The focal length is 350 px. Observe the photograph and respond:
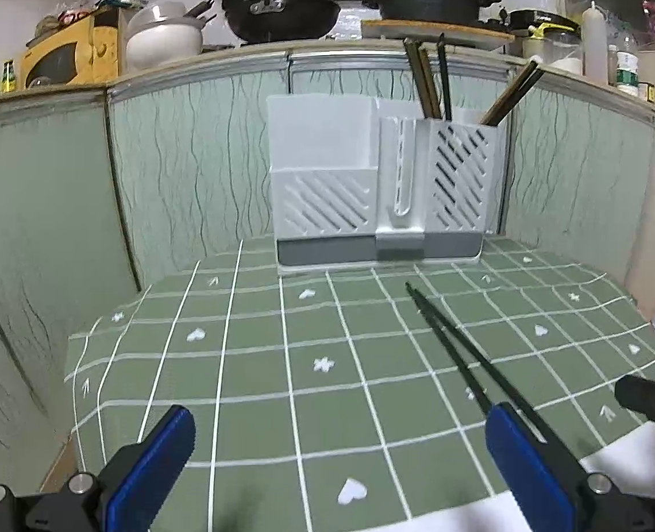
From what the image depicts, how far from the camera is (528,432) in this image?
0.079m

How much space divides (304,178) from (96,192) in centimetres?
63.6

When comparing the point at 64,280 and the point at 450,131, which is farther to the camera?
the point at 64,280

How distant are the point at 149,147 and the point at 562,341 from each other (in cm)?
83.9

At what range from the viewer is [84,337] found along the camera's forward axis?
0.905 feet

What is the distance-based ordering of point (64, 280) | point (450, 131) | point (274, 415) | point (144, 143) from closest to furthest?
point (274, 415), point (450, 131), point (64, 280), point (144, 143)

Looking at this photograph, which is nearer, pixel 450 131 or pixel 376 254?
pixel 450 131

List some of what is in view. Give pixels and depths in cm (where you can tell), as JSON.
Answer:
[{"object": "yellow appliance", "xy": [68, 54]}, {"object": "green checked tablecloth", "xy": [280, 367], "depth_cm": 23.8}]

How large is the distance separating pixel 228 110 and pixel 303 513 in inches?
28.41

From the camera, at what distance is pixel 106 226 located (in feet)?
2.402

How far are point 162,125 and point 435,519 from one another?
82.6cm

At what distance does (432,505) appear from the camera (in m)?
0.140

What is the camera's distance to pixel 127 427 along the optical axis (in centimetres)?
18.1

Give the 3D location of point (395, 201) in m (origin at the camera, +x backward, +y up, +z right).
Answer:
(-0.357, 0.067, 0.069)

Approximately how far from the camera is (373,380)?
225 mm

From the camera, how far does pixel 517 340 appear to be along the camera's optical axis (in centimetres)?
25.7

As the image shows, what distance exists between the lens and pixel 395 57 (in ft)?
1.967

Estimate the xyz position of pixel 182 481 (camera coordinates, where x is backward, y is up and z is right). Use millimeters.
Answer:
(-151, -112, -79)
